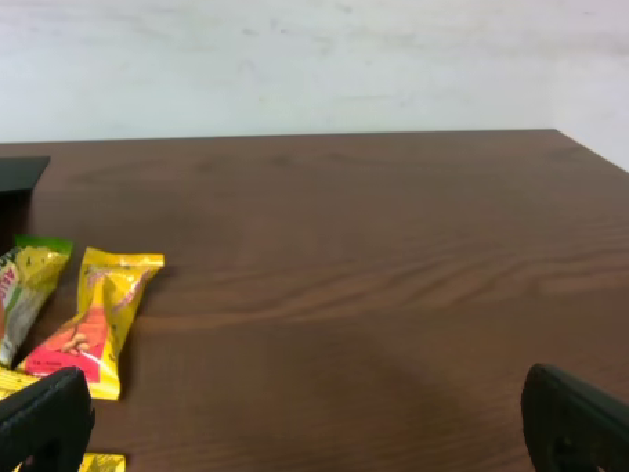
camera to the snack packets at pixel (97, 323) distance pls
Its depth is about 275 mm.
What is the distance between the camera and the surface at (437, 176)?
552 mm, roughly.
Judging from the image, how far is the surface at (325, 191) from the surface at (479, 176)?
They're about 202 mm apart.
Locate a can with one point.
I can't tell, because I don't see any can.
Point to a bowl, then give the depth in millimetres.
There isn't a bowl in this view.
